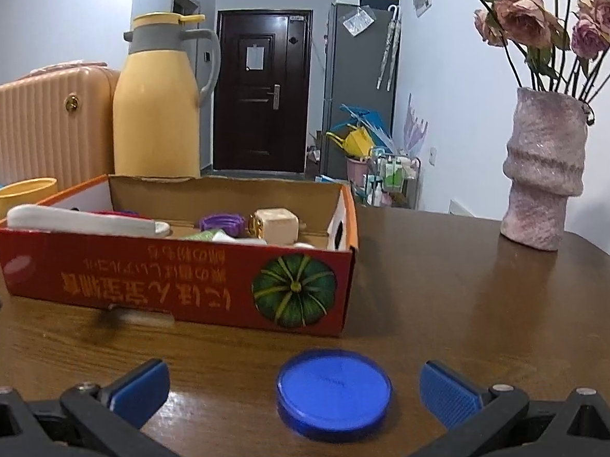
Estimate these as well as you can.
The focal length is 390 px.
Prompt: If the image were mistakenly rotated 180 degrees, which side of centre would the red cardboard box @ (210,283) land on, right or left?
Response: right

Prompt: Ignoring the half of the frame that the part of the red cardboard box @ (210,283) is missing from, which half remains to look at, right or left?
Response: left

